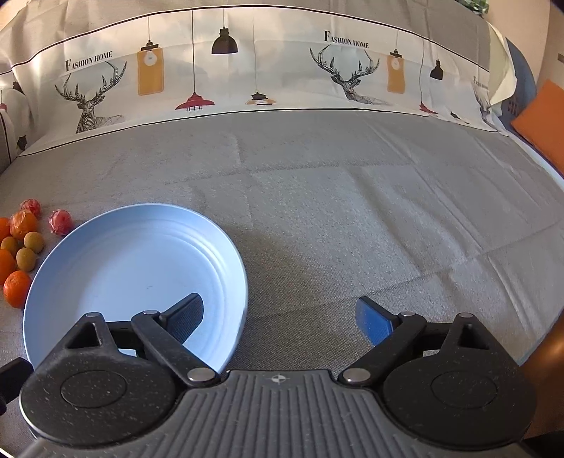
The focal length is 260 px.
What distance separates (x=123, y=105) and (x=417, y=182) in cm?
58.5

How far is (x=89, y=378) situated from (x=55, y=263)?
0.697 feet

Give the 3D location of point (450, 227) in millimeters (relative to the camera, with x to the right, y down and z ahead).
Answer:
(211, -12, 277)

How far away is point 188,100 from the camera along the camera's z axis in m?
0.478

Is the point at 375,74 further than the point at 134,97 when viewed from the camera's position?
Yes

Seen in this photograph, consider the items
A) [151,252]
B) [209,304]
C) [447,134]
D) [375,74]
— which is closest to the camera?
[209,304]

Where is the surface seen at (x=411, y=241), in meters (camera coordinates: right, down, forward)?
(0.140, 0.005, 0.255)

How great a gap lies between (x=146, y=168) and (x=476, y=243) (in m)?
0.439

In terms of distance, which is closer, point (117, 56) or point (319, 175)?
point (319, 175)

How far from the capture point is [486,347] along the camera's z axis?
2.33 inches

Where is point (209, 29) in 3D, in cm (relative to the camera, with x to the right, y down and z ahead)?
(-15.0, -44.5, 42.2)

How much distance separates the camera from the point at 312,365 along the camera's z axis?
0.167 meters

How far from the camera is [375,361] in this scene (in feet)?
0.201

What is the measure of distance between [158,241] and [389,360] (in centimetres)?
21.9

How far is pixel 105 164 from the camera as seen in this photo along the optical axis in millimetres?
327

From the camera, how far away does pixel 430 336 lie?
0.246 feet

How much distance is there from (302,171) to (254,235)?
123 mm

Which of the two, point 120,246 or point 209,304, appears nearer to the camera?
point 209,304

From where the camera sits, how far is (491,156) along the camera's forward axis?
460 millimetres

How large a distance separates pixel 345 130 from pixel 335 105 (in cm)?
12.7

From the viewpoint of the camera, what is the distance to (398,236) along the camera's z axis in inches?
10.15

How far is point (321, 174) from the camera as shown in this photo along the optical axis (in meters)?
0.326

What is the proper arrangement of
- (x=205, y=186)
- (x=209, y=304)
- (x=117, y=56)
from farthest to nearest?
(x=117, y=56) → (x=205, y=186) → (x=209, y=304)
